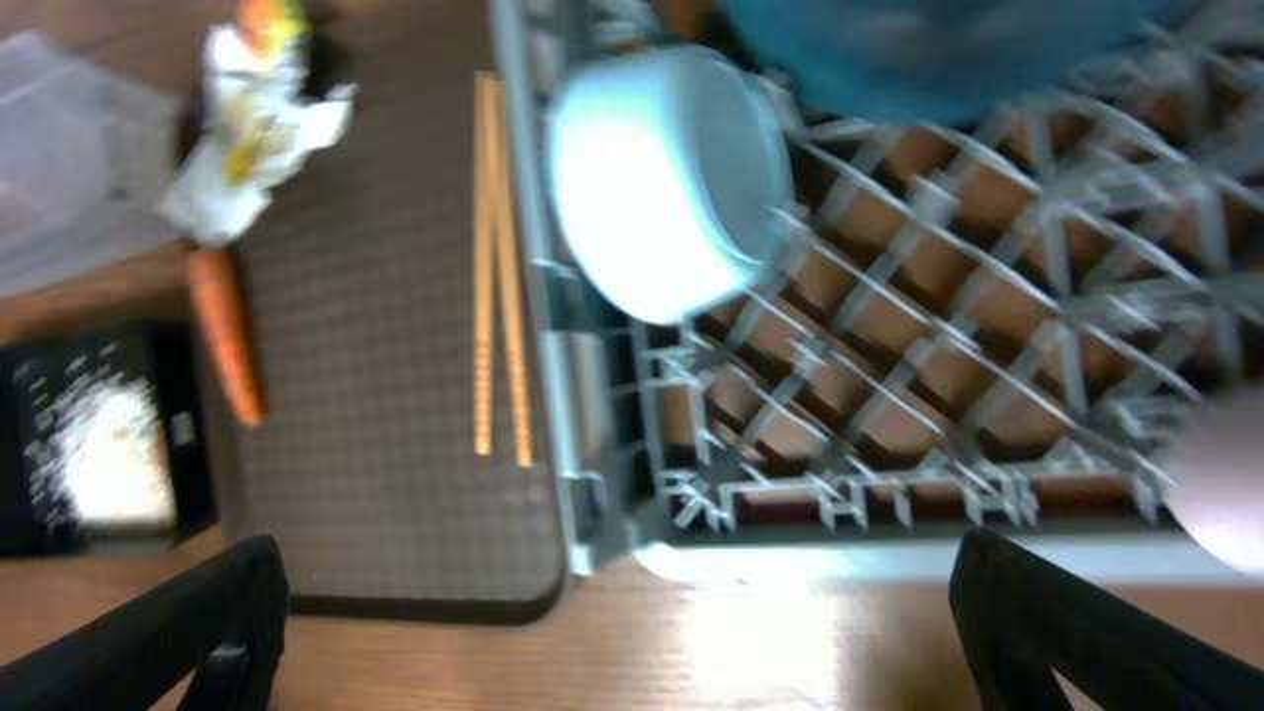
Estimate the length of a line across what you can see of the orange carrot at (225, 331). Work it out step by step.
Physical span ≈ 13.4 cm
Opposite edges: (205, 250), (249, 426)
Apparent span = √((249 - 205)² + (426 - 250)²) = 181 px
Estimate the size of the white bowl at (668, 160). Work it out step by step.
Physical span ≈ 10.0 cm
Opposite edges: (640, 56), (703, 309)
Apparent span = √((703 - 640)² + (309 - 56)²) = 261 px
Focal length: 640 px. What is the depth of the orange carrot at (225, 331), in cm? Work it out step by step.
Distance = focal length × physical span / apparent span = 640 × 13.4 / 181 = 47.4 cm
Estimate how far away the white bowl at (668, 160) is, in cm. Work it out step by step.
Distance = focal length × physical span / apparent span = 640 × 10.0 / 261 = 24.5 cm
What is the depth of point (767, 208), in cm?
26.4
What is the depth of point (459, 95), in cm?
40.7
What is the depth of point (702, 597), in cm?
36.7
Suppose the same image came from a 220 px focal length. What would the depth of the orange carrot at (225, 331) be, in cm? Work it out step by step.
Distance = focal length × physical span / apparent span = 220 × 13.4 / 181 = 16.3 cm
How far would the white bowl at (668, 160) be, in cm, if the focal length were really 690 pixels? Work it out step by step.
Distance = focal length × physical span / apparent span = 690 × 10.0 / 261 = 26.4 cm
